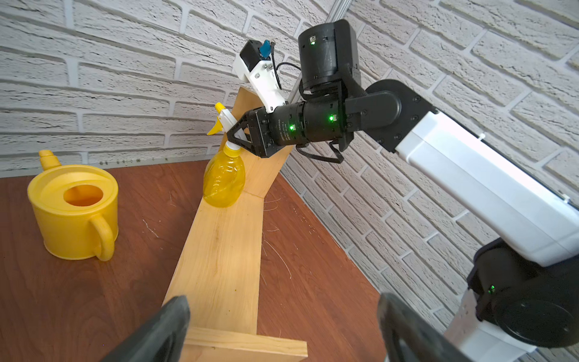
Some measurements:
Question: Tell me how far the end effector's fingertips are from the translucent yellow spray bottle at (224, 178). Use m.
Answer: 0.355 meters

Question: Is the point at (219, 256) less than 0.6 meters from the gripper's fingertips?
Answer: yes

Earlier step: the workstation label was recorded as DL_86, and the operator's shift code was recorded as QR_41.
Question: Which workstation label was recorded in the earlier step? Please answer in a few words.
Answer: The label was DL_86.

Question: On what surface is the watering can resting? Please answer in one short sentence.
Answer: It is resting on the dark reddish-brown wooden surface.

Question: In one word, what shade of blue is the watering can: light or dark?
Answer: Yellow.

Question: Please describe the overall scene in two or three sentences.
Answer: A black and white robot arm with small green lights has its gripper at a yellow spray bottle, above a light wooden structure. A yellow watering can stands to the left on a dark reddish-brown wooden surface. Walls with a white brick pattern form the background.

